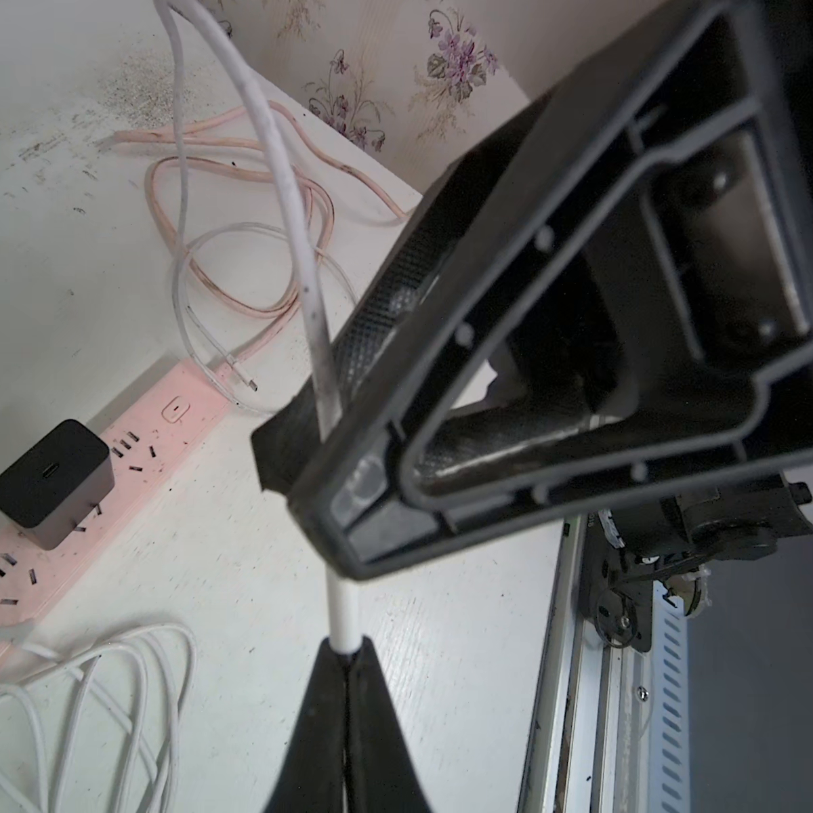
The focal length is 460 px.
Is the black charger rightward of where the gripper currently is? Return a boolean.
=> False
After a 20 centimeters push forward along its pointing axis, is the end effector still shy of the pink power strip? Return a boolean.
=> False
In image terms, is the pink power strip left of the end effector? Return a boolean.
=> True
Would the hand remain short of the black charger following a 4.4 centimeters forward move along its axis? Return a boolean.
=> True
